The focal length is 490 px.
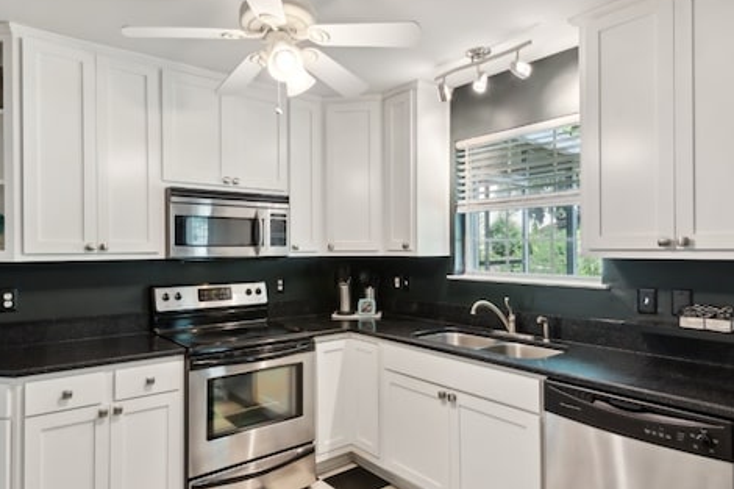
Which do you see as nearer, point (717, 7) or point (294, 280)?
point (717, 7)

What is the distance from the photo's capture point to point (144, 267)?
2.85 meters

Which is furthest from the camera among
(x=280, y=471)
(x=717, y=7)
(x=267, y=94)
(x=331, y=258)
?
(x=331, y=258)

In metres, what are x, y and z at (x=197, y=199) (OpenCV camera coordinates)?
(-0.99, -0.26, 2.76)

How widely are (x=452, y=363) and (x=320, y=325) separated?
100 cm

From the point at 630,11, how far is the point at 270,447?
8.83 feet

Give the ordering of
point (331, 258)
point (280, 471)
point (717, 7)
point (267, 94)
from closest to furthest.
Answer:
1. point (717, 7)
2. point (280, 471)
3. point (267, 94)
4. point (331, 258)

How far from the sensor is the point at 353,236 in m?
3.35

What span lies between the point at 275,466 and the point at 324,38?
7.12 feet

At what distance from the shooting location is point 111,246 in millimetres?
2471

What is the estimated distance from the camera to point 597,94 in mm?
2250

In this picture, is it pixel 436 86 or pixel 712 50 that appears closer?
pixel 712 50

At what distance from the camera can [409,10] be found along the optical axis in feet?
7.19

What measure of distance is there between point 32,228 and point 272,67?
146 cm

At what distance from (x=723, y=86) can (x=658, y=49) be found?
11.7 inches

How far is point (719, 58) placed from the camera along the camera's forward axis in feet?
6.28

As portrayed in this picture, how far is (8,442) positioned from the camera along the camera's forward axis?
1.90 metres

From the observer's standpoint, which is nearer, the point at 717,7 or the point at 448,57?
the point at 717,7

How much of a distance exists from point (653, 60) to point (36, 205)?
2.81 metres

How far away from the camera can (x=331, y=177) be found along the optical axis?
134 inches

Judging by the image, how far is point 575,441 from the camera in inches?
75.8

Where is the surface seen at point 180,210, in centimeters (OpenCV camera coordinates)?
(-106, -19, 269)

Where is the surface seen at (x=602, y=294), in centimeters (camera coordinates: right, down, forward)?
(118, 26, 253)
